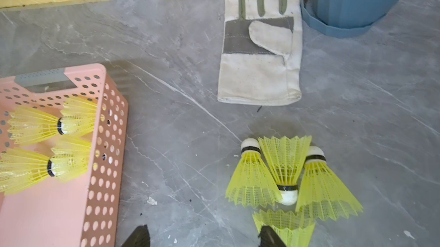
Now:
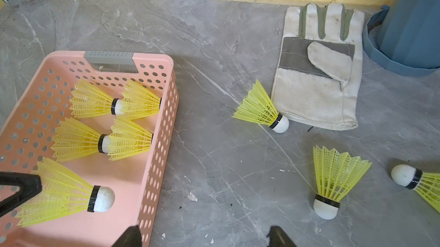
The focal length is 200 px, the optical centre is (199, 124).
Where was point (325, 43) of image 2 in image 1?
[265, 20]
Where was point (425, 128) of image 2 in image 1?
[366, 85]
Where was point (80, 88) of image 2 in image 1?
[18, 116]
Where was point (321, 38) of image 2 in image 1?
[261, 15]
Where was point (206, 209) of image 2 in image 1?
[166, 210]
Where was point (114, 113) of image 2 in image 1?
[62, 133]
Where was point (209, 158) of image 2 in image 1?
[164, 159]
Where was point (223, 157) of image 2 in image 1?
[178, 154]
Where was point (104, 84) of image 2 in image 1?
[49, 105]
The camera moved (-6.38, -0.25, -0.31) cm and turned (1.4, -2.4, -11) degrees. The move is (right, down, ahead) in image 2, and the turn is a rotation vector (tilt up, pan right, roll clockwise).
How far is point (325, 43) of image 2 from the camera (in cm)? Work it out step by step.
In image 1: (265, 20)
Lens distortion: small, but non-square pixels can throw off triangulation
Depth ≈ 36.9 cm
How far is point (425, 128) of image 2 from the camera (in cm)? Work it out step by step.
In image 1: (366, 85)
Lens distortion: small
Without the rotation = (366, 85) rotated by (-1.4, 2.4, 11) degrees = (384, 123)
Disparity in x = 384 - 425 = -41 px
Pixels from centre = 384 - 199 = 185 px
Depth = (focal length × move right - pixels from centre × move ahead) / disparity = (200 × (-6.38) - 185 × (-0.31)) / (-41) = (-1276 - (-57.35)) / (-41) = -1218.65 / (-41) = 29.7 cm
